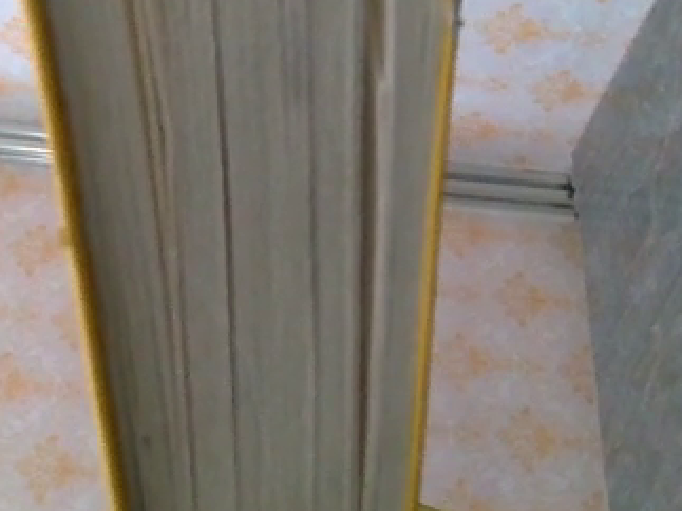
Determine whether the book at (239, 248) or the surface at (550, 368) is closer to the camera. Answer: The book at (239, 248)
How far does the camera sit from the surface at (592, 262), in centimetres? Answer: 73.6 centimetres
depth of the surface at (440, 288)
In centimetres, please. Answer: 84.1 centimetres
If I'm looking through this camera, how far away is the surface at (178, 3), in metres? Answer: 0.045 metres
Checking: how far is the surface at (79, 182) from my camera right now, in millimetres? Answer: 47 millimetres
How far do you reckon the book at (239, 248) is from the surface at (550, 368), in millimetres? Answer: 799 millimetres
